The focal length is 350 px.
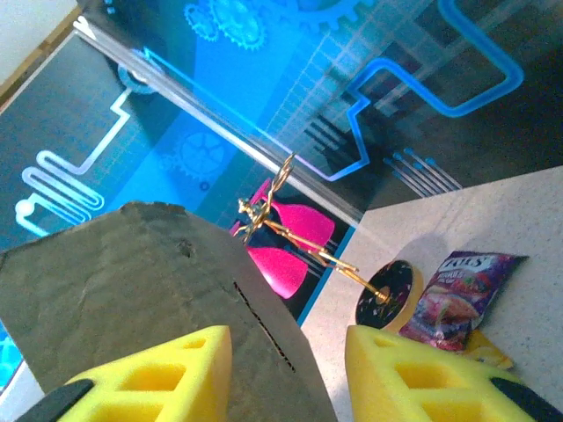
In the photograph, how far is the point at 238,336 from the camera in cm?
13.1

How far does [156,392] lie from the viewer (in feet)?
0.20

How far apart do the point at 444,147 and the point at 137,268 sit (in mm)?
582

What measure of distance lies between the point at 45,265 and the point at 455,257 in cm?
54.0

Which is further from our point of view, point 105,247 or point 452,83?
point 452,83

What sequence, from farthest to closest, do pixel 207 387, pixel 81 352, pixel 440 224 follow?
pixel 440 224 > pixel 81 352 > pixel 207 387

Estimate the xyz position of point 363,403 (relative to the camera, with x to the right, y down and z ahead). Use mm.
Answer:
(17, 41, 74)

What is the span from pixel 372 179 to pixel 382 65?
1.166 ft

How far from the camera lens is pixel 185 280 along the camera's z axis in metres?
0.12

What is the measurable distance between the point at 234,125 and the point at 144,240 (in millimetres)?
897

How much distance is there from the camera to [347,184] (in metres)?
0.93

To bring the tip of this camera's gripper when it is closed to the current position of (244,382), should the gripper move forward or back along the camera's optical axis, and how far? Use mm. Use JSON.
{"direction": "forward", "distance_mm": 25}

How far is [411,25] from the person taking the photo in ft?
1.39

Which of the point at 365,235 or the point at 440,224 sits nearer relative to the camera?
the point at 440,224

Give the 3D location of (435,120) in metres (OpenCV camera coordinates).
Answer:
(0.240, -0.149, 0.539)

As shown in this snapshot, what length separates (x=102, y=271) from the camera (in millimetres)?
114

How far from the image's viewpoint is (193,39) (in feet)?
2.37

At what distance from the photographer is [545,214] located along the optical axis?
450mm

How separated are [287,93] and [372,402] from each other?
704 millimetres

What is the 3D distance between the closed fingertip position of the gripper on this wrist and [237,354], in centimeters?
3.9

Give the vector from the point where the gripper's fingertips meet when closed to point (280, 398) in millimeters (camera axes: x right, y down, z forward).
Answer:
(-2, 35, 37)

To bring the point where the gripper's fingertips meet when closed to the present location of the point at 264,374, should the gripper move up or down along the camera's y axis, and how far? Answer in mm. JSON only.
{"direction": "down", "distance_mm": 26}

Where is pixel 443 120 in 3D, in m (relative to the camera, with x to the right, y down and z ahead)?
(0.250, -0.146, 0.531)

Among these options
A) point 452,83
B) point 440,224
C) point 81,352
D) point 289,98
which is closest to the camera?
point 81,352

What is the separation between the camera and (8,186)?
32.99 inches

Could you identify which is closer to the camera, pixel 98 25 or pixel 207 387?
pixel 207 387

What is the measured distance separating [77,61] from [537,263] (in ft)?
3.59
